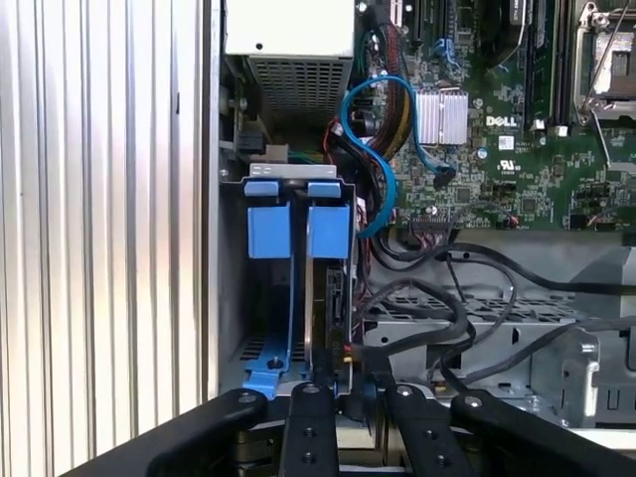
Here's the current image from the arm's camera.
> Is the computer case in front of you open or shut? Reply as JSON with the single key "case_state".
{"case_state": "open"}
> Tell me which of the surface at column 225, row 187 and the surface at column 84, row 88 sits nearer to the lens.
The surface at column 225, row 187
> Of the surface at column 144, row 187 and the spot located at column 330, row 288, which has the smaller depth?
The spot located at column 330, row 288
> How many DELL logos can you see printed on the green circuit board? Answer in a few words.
Just one logo
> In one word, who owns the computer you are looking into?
Unknown
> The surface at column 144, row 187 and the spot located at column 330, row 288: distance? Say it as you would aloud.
Twenty-four centimetres
